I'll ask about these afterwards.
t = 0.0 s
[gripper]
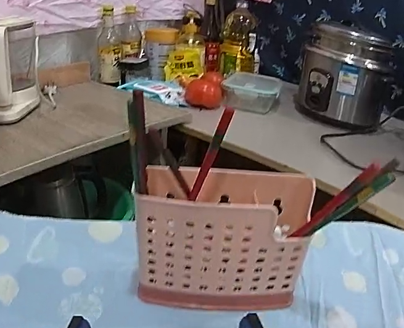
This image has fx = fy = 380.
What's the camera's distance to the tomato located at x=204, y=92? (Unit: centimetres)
Estimated at 96 centimeters.
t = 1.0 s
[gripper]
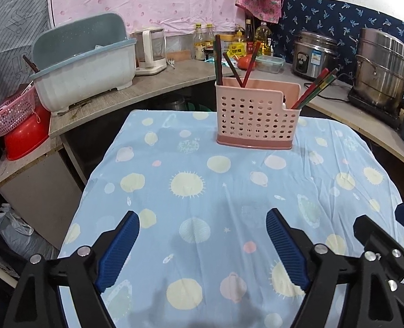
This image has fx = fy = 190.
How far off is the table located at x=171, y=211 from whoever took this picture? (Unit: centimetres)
That's 31 centimeters.
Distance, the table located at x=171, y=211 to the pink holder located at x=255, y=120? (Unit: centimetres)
Roughly 25 centimeters in a straight line.
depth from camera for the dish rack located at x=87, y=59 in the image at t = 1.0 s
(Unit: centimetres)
I'd estimate 47 centimeters.
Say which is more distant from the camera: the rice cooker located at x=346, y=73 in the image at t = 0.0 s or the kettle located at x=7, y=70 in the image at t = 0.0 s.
I think the rice cooker.
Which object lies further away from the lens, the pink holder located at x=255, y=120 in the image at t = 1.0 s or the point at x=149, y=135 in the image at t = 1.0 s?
The farther one is the point at x=149, y=135 in the image at t = 1.0 s.
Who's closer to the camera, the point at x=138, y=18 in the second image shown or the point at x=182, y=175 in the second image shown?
Going with the point at x=182, y=175 in the second image shown.
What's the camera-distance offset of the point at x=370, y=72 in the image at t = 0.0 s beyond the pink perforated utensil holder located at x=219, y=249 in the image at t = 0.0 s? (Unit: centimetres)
About 50 centimeters further away.
